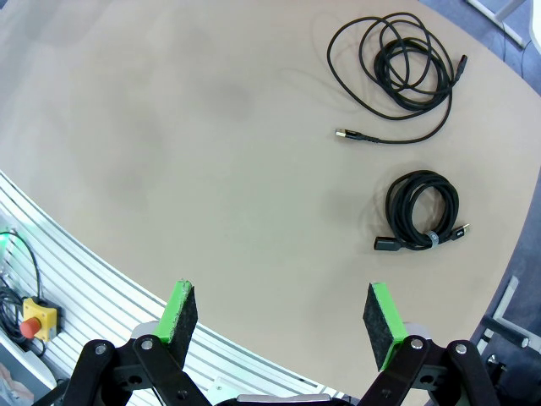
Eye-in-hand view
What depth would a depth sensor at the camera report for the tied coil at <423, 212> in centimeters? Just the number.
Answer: 37.8
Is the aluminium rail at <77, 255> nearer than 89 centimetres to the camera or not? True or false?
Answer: True.
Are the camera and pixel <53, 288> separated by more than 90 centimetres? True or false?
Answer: False.
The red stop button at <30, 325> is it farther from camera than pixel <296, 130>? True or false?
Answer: True.
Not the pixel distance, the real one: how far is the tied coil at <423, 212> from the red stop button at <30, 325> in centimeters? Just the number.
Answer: 73.5
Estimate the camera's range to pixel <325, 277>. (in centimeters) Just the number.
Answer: 38.1
